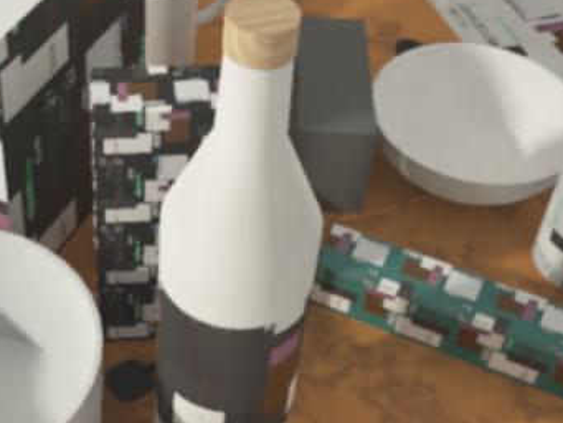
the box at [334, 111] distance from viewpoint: 77.6 cm
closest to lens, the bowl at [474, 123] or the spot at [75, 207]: The spot at [75, 207]
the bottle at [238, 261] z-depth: 51.2 cm
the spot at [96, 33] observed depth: 70.0 cm
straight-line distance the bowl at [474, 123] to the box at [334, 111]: 16.0 cm
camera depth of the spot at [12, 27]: 60.3 cm
